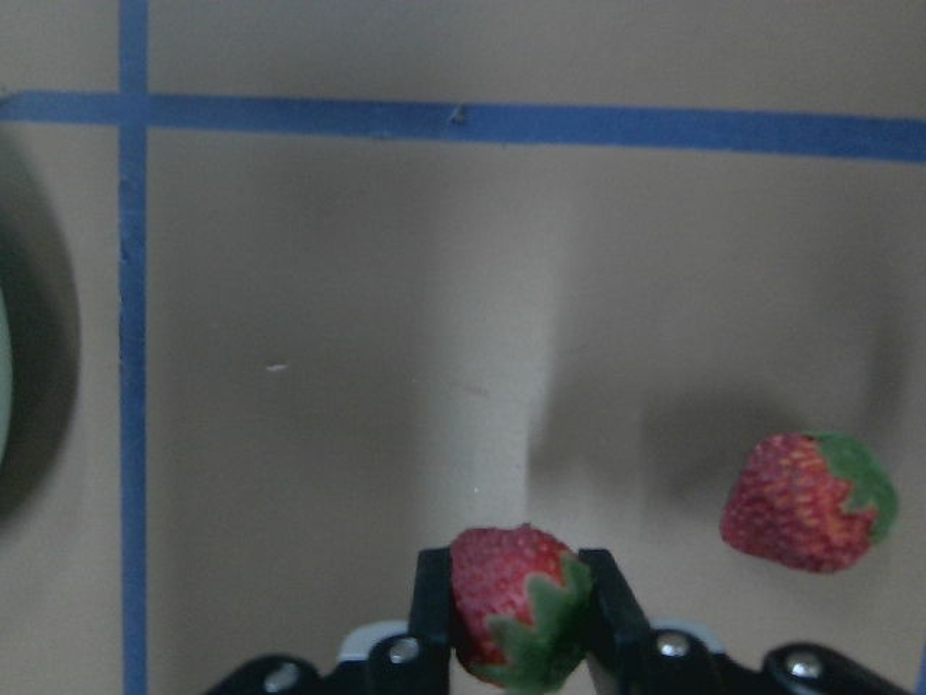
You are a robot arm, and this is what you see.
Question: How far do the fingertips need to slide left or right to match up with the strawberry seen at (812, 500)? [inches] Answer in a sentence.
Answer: The lateral move that lines the hand up with the strawberry seen at (812, 500) is 2.5 in right.

